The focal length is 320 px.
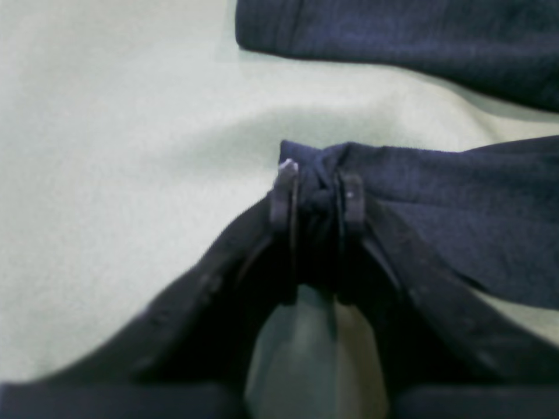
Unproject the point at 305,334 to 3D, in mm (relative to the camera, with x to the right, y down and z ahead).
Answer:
(9, 43, 107)

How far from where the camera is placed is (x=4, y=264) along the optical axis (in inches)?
5.07

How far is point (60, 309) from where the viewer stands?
12.4 cm

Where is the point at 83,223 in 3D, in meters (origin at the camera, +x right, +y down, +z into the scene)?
(-0.073, 0.005, 0.130)

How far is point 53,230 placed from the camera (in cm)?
13.0

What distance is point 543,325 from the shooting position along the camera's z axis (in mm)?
98

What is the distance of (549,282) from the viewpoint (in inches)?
3.91

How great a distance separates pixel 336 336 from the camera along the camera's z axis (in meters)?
0.106

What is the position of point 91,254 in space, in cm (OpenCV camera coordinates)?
(-6.9, 1.7, 12.7)

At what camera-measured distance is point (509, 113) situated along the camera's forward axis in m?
0.129

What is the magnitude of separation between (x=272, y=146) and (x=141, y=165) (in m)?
0.052

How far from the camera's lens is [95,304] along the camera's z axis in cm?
12.4

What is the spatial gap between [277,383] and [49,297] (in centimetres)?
8.8

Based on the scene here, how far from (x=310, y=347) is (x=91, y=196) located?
0.329 ft

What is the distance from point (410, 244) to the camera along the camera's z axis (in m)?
0.071

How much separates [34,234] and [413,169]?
0.479 feet

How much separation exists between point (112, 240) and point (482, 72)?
166 mm

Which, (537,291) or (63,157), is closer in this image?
(537,291)
